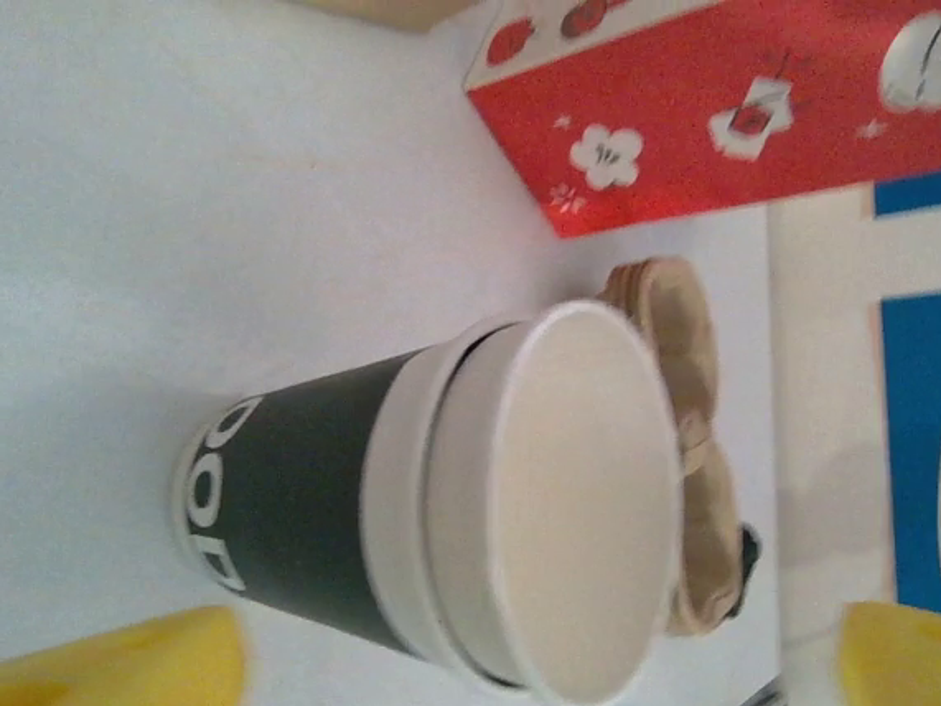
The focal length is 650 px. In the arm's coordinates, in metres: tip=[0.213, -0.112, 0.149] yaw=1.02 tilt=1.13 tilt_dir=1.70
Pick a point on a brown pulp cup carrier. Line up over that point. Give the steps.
Brown pulp cup carrier: at (679, 312)
Going straight down, the gripper lands at: (86, 580)
Error right in the image ≈ 0.296 m
Error up in the image ≈ 0.133 m
Image right, in the arm's axes = (cos(yaw), sin(yaw)) = (cos(1.02), sin(1.02)) = (0.523, 0.852)
Image up, in the arm's axes = (-sin(yaw), cos(yaw)) = (-0.852, 0.523)
Move = error right × image right + error up × image up = 0.296 × (0.523, 0.852) + 0.133 × (-0.852, 0.523) = (0.041, 0.322) m
Goal = tip + move = (0.213, -0.112) + (0.041, 0.322) = (0.254, 0.210) m
Distance to move = √(0.041² + 0.322²) = 0.325 m
Lined up before moving (within 0.02 m)? 0.325 ≥ 0.02, so no
